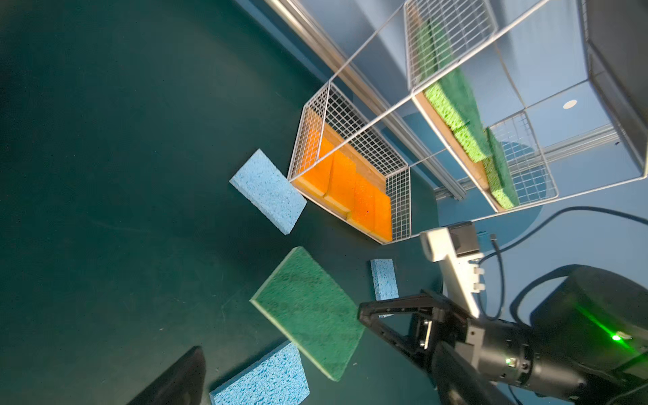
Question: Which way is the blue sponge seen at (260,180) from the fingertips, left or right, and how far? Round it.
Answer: left: 9 cm

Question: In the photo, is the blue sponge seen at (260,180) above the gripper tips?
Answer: yes

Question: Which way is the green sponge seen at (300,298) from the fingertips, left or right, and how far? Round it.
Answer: left: 2 cm

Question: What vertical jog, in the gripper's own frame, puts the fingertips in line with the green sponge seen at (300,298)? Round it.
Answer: down: 9 cm

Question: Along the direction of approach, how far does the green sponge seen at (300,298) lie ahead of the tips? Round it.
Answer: 11 cm

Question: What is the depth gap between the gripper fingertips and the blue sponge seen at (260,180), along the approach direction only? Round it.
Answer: 27 cm

